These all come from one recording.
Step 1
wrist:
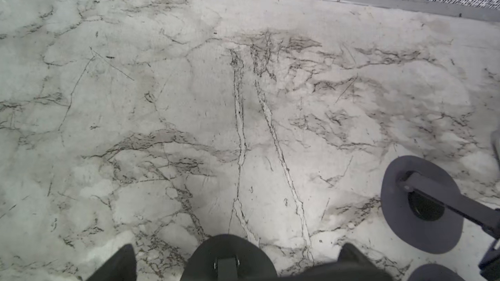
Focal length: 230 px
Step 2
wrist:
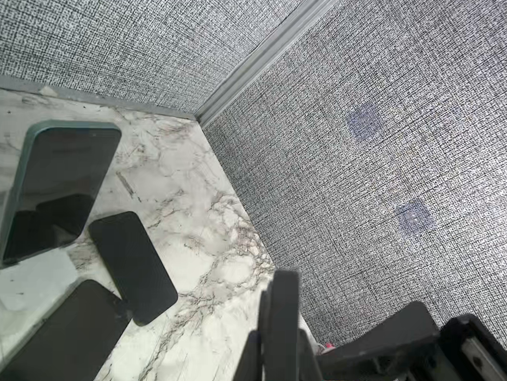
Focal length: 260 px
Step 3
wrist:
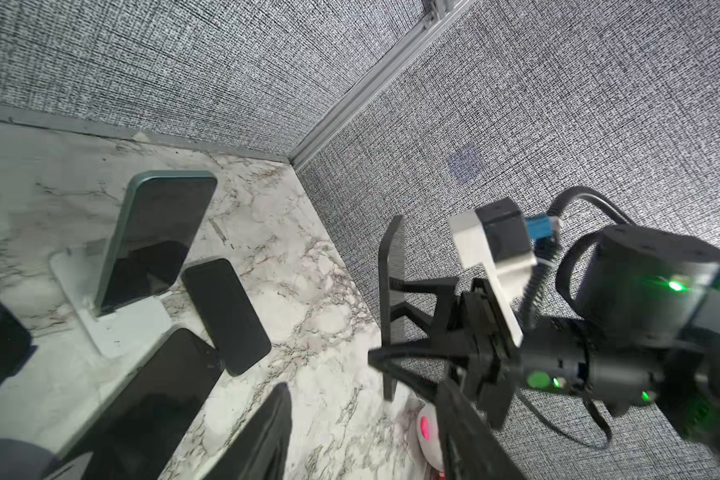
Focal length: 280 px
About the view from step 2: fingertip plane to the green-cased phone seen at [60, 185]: 14.2 centimetres
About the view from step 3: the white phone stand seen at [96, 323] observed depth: 26.6 centimetres
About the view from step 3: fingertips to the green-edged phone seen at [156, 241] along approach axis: 15.8 centimetres
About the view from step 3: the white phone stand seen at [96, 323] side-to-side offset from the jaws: left by 25.5 centimetres
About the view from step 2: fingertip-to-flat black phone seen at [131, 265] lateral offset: left by 19.0 centimetres
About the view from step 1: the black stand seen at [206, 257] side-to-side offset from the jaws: left by 2.3 centimetres
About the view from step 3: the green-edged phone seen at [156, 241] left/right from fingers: left by 18.0 centimetres
